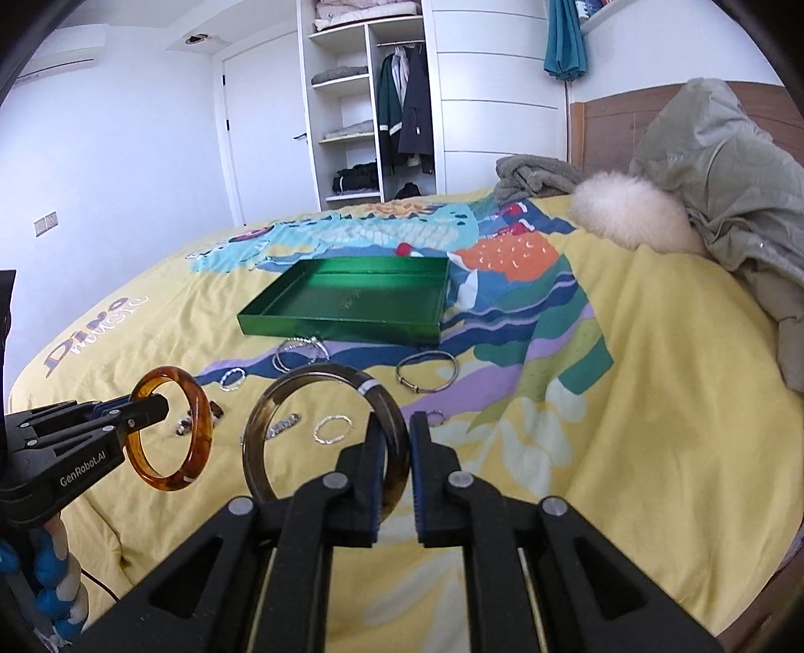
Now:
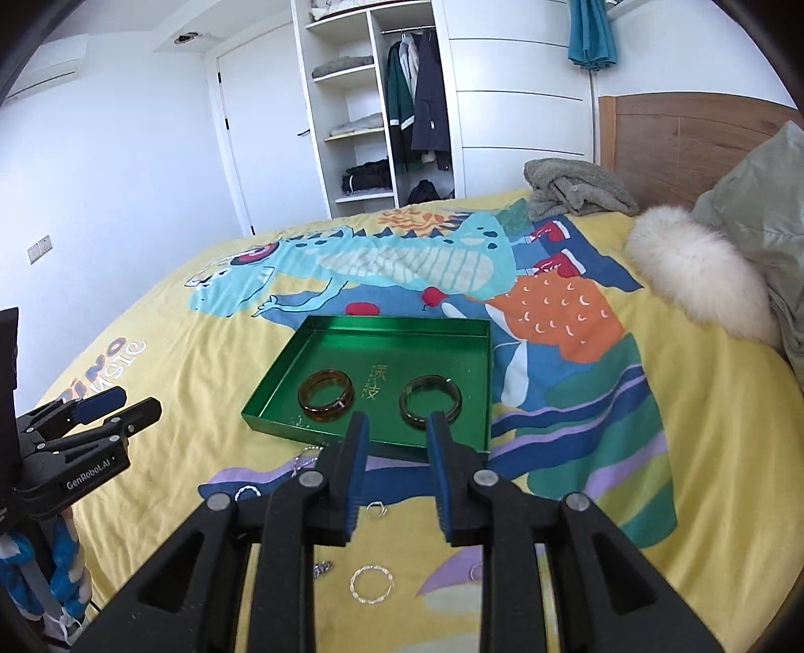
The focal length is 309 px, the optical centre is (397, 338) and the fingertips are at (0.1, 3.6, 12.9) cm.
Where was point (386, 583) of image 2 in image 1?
[346, 426]
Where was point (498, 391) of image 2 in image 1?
[452, 301]
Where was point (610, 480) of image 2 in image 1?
[548, 348]
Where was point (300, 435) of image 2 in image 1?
[285, 329]
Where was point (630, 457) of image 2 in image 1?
[566, 332]
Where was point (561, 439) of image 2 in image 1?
[504, 327]
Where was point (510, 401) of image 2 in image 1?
[462, 306]
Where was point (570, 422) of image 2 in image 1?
[513, 317]
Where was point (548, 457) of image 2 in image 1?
[493, 338]
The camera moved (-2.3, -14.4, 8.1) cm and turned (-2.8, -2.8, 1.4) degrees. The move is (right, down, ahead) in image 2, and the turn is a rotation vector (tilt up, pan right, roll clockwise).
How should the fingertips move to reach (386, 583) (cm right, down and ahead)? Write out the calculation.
Match in image 1: (346, 426)
Lens distortion: too large to triangulate
Depth ≈ 20.9 cm
Right of the camera ≈ -1.0 cm
Down from the camera ≈ 21.7 cm
From the fingertips = (right, down, depth) − fingertips = (-1.0, 21.7, 20.9) − (0.1, 3.6, 12.9) = (-1.1, 18.1, 8.0) cm
Between the fingers? no
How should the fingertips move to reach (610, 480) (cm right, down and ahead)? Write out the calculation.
Match in image 1: (548, 348)
Lens distortion: too large to triangulate
Depth ≈ 21.8 cm
Right of the camera ≈ 20.1 cm
Down from the camera ≈ 13.5 cm
From the fingertips = (right, down, depth) − fingertips = (20.1, 13.5, 21.8) − (0.1, 3.6, 12.9) = (20.0, 9.9, 8.9) cm
Between the fingers? no
